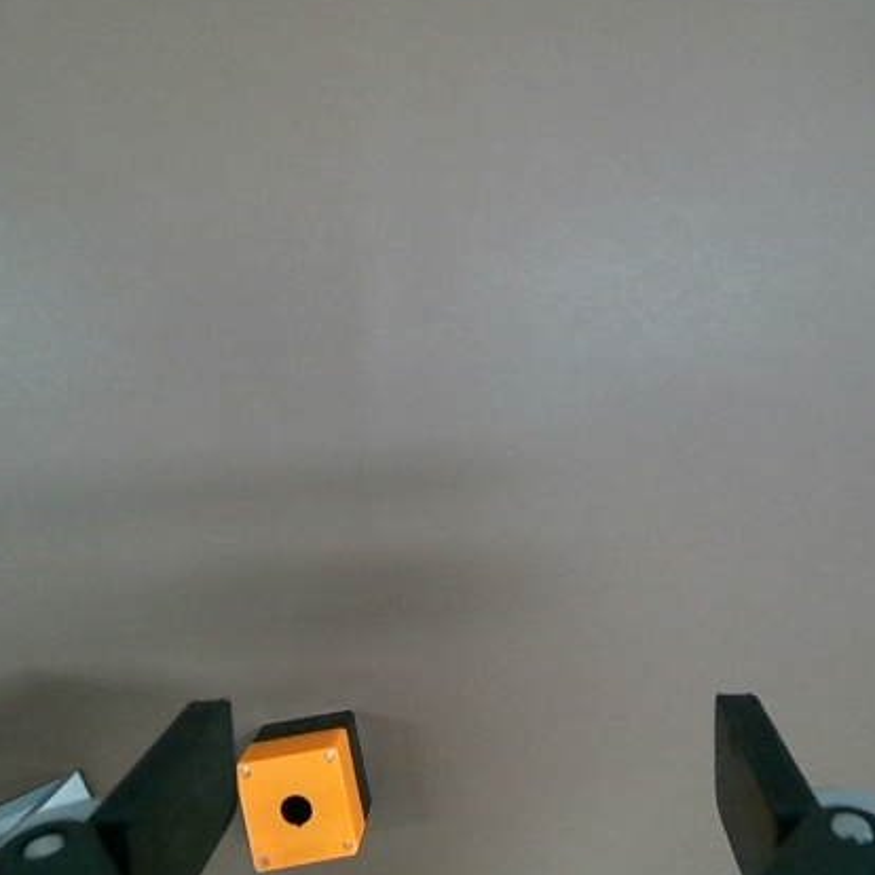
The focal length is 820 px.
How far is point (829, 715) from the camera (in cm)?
62.6
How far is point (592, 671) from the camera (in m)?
0.620
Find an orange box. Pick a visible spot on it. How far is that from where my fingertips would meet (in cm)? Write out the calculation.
Where the fingertips would meet: pixel (475, 709), depth ≈ 16.4 cm
Orange box: pixel (301, 772), depth ≈ 55.5 cm
Ahead = object depth − fingertip depth = 55.5 − 16.4 = 39.1 cm
Right of the fingertips ≈ -14.5 cm
Down from the fingertips ≈ 18.7 cm
Total distance = √(ahead² + right² + down²) = √(39.1² + (-14.5)² + 18.7²) = 45.7 cm
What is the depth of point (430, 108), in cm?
58.8
